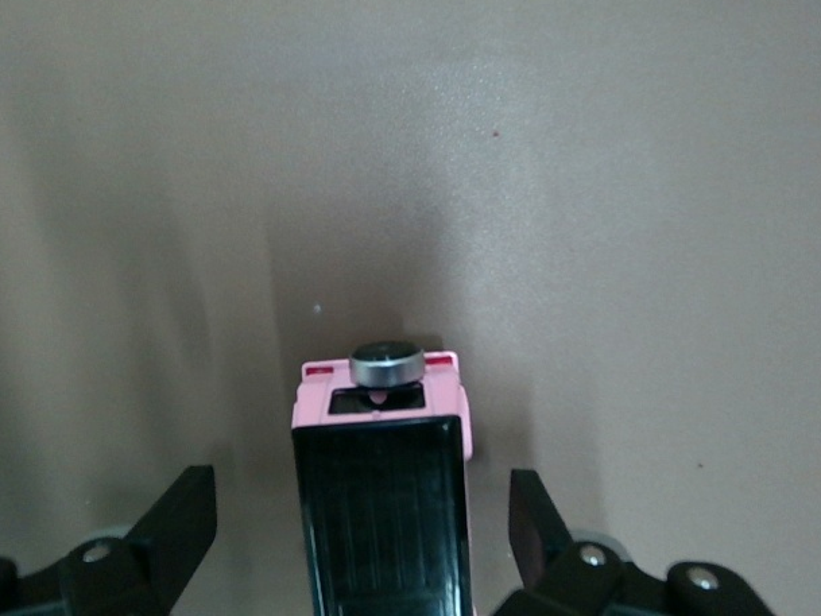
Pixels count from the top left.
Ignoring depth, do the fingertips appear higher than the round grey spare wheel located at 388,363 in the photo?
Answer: no
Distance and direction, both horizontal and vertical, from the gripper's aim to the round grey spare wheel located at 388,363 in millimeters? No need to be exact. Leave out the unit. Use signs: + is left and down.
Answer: (-7, -43)
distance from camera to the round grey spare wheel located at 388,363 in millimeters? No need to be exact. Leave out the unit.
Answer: 143
